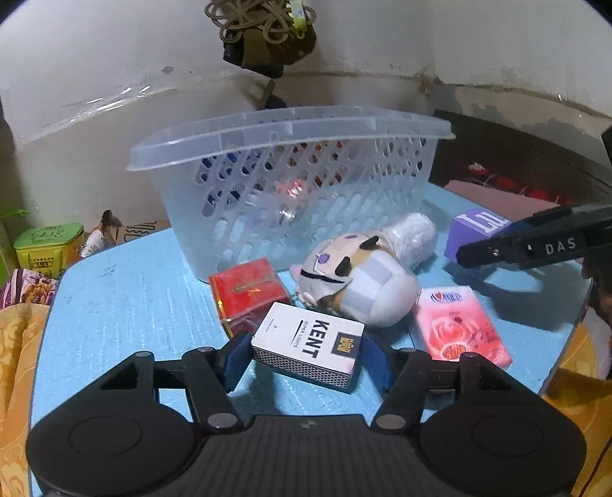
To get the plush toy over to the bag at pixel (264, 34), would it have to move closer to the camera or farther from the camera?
farther
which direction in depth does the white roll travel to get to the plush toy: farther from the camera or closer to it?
closer
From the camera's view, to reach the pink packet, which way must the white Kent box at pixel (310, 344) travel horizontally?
right
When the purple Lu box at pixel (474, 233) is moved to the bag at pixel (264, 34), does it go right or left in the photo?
left
